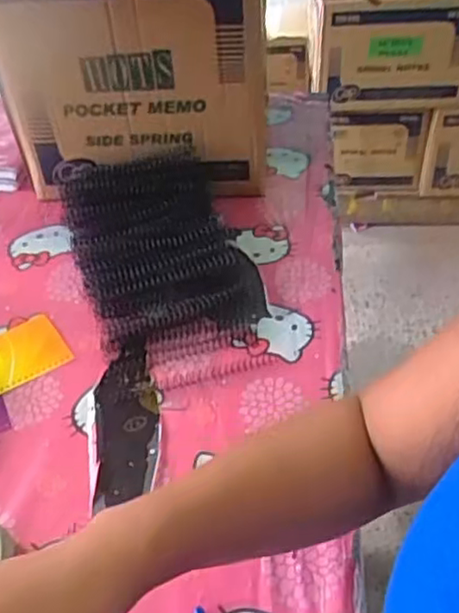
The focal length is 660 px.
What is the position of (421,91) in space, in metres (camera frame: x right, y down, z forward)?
(0.541, -0.605, 1.885)

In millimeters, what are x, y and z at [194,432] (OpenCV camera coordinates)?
(-31, 113, 581)

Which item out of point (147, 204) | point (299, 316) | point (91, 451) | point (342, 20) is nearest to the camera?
point (91, 451)

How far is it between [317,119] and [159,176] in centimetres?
32.1

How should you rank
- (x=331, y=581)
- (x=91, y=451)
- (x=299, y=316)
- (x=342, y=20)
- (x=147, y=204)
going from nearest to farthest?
(x=331, y=581) < (x=91, y=451) < (x=299, y=316) < (x=147, y=204) < (x=342, y=20)

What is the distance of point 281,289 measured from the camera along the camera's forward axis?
28.00 inches

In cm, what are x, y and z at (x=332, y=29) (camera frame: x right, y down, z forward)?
(27.1, -72.6, 176.5)

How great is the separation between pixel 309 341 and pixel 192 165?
27.1 centimetres

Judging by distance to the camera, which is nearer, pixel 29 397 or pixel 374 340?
pixel 29 397

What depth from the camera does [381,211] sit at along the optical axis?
2.179 metres

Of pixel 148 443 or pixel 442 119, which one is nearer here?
pixel 148 443

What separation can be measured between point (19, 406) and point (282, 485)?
33.4 cm

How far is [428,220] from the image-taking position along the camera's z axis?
7.210ft

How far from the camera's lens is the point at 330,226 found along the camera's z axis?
78.3 cm

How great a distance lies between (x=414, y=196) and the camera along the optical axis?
2113 millimetres

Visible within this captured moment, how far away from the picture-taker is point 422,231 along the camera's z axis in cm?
218.8

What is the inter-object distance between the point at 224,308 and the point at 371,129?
1467 mm

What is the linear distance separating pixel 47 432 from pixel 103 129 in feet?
1.230

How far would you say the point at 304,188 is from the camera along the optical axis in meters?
0.849

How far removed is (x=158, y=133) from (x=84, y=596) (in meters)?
0.594

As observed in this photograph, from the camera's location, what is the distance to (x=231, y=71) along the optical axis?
737mm

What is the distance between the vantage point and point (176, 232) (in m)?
0.738

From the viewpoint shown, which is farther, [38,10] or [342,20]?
[342,20]
